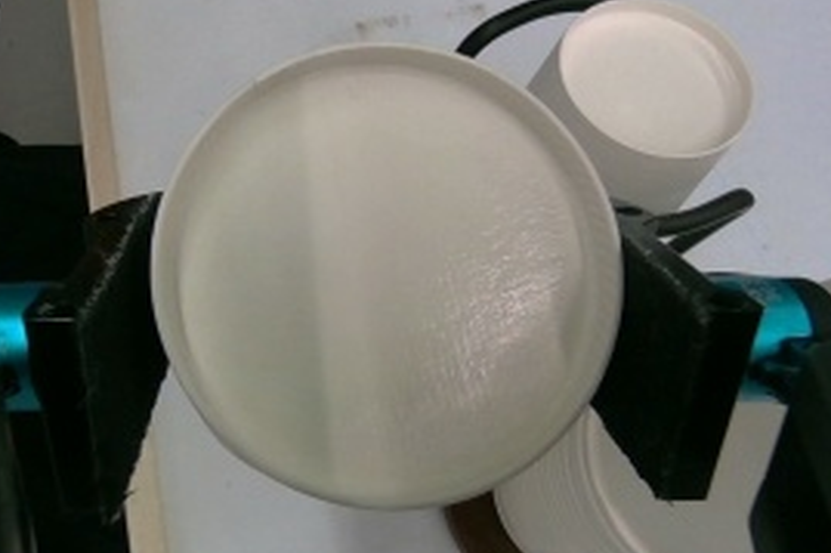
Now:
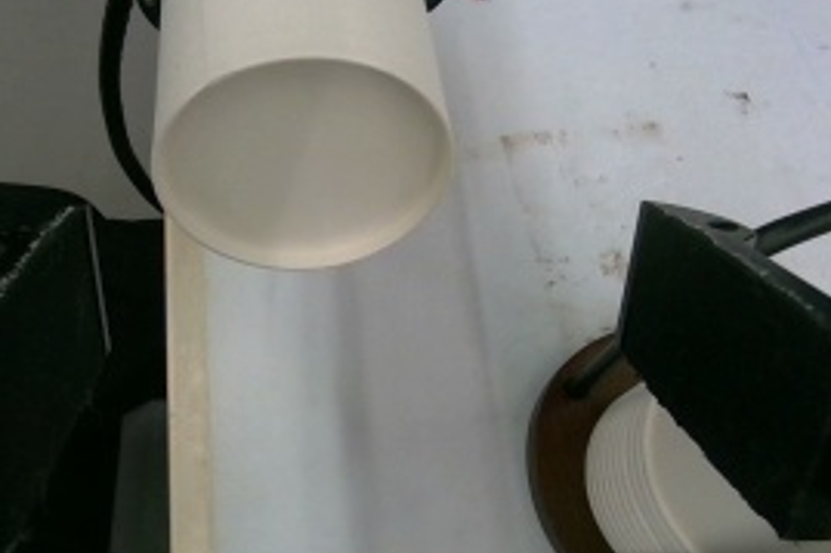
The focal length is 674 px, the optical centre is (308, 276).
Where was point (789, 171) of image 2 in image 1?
hidden
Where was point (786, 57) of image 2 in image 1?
out of view
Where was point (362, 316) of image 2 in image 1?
hidden
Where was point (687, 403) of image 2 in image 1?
on the gripper
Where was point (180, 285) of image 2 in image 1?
[97, 162]
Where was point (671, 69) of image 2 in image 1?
out of view
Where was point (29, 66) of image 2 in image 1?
out of view
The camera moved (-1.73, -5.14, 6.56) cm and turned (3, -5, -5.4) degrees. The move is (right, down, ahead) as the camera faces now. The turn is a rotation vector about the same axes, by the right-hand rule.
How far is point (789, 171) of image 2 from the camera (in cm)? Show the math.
In image 1: hidden, so can't triangulate
Estimated depth ≈ 30.0 cm
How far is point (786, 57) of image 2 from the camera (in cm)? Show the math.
In image 1: out of view, so can't triangulate
Estimated depth ≈ 32.8 cm
